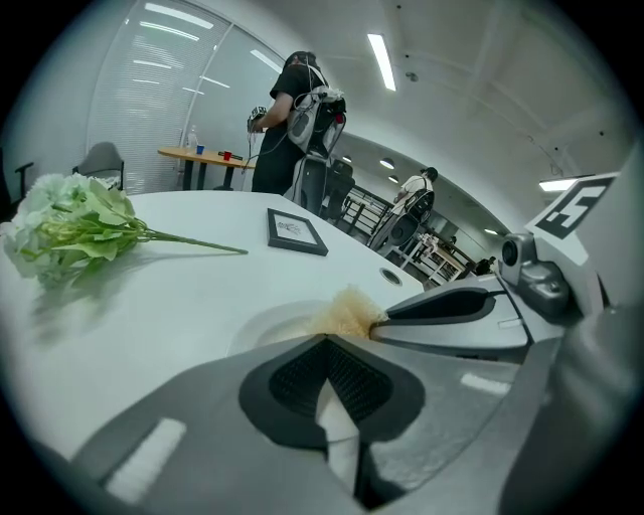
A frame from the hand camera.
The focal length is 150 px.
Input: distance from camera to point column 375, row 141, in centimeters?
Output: 263.7
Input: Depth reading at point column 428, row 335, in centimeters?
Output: 7.1
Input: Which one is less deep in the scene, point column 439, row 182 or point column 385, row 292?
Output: point column 385, row 292
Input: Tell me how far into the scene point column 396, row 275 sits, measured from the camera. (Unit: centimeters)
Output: 37.2
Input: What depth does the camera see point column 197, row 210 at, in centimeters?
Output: 22.5
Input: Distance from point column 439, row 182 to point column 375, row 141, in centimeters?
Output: 162.9
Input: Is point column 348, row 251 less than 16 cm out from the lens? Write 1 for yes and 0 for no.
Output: 0
